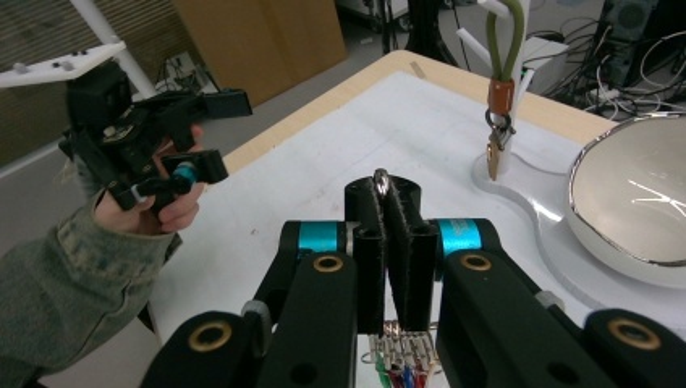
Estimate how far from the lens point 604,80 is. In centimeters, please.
137.7 centimeters
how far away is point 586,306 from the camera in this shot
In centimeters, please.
29.6 centimeters
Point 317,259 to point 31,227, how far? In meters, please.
2.290 meters
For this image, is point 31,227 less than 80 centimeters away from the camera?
no
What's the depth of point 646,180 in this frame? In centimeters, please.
30.8 centimeters
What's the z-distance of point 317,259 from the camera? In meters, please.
0.071 meters
